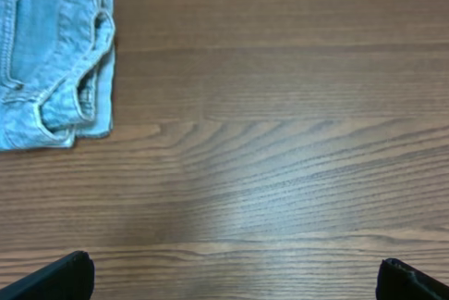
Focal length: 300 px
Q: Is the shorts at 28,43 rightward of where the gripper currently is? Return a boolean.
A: false
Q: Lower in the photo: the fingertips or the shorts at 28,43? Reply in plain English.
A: In the photo, the fingertips appear lower than the shorts at 28,43.
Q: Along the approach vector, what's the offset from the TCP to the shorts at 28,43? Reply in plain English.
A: Looking down the gripper's axis, the fingertips are behind the shorts at 28,43 by 0.252 metres.
